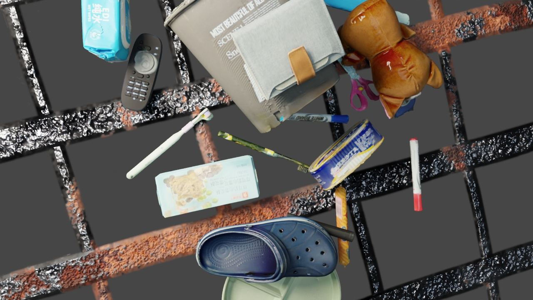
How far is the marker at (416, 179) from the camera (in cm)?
75.8
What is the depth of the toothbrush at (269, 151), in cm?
71.6
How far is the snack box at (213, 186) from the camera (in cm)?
68.5
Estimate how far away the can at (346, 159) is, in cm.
70.6
